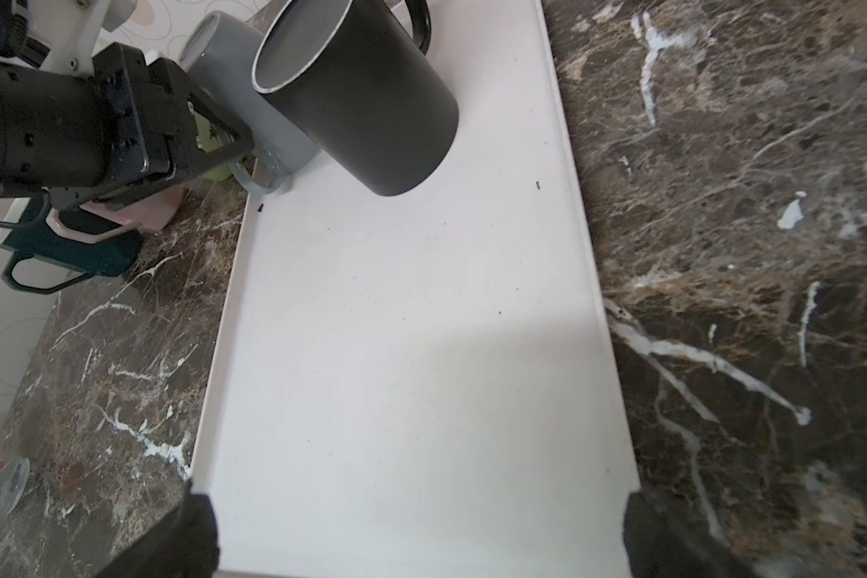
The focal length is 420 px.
### How far is the pale tray @ column 409, row 357 from the end of the gripper fingers in millimetres?
~131mm

### Relative to the gripper's current aim, how far over and up or down is the black mug @ column 369, row 88 in millimetres?
Left 26mm and up 69mm

### How far away from the viewer does the black mug @ column 369, row 88 sit in millimetres?
~218mm

